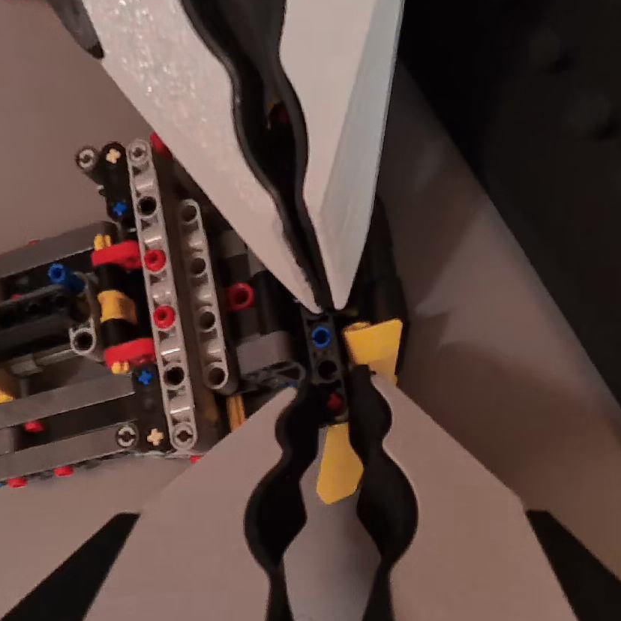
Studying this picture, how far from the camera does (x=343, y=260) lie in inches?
5.49

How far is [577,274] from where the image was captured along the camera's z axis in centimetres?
15.3

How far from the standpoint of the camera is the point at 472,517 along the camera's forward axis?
0.293 feet

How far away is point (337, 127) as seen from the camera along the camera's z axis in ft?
0.417

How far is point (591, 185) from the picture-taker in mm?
155

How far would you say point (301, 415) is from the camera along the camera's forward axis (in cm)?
12.6

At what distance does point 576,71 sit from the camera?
166mm

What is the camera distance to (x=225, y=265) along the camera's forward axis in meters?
0.176
